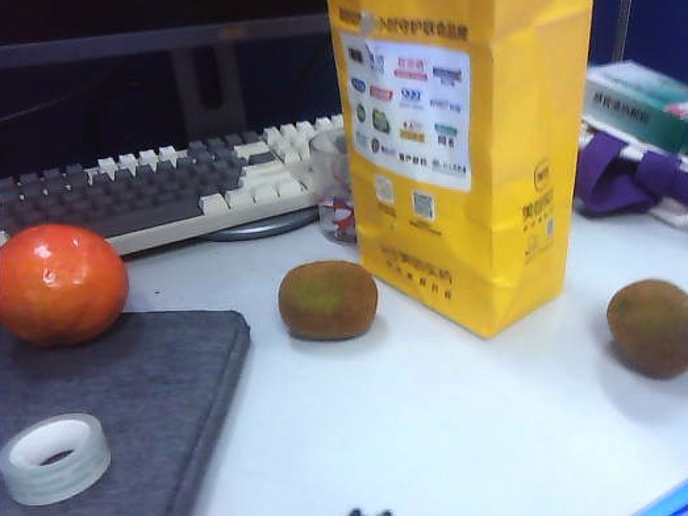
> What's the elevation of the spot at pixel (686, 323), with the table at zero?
4.5 cm
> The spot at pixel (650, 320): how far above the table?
4.3 cm
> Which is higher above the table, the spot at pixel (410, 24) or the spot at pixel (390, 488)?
the spot at pixel (410, 24)
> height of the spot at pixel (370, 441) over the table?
0.0 cm
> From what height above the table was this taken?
27.1 cm
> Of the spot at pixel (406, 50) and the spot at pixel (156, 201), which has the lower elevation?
the spot at pixel (156, 201)
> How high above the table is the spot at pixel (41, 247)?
9.2 cm
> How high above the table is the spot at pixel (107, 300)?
5.6 cm
